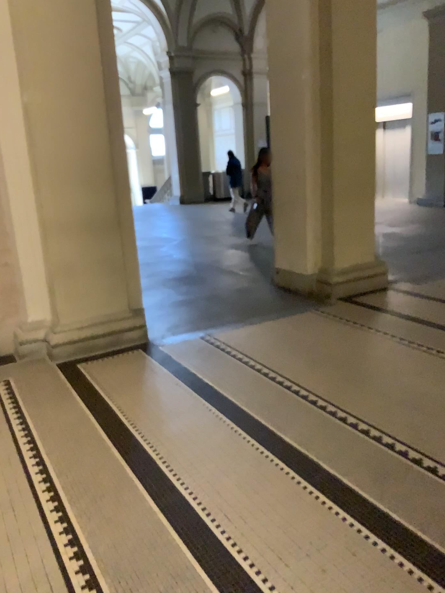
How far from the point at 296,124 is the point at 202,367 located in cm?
270

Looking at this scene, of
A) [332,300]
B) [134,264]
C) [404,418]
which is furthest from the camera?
[332,300]

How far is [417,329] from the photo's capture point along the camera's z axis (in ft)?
13.1

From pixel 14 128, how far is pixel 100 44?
863 millimetres

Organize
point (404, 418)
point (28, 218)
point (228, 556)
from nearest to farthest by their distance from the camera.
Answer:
point (228, 556) < point (404, 418) < point (28, 218)

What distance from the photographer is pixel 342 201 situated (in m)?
4.96

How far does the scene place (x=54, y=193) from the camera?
12.0 ft

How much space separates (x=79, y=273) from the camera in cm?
387

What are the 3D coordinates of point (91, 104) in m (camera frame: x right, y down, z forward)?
(-0.94, -1.37, 3.70)

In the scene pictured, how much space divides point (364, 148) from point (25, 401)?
3.71m

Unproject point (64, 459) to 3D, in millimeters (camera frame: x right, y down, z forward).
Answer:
(-756, 781, 2500)

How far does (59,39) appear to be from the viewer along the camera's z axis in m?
3.48

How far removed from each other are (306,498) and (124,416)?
119 centimetres

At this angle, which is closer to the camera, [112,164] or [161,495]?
[161,495]

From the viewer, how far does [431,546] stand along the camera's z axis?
1.82m

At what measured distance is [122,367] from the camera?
3.63 meters

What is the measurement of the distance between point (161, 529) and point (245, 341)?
2121 mm

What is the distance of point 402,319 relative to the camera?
166 inches

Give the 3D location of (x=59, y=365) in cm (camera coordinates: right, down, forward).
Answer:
(-117, 50, 374)

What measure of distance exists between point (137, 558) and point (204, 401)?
123 centimetres

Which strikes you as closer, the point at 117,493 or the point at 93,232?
the point at 117,493

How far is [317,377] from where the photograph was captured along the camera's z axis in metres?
3.25

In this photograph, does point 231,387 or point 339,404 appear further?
point 231,387
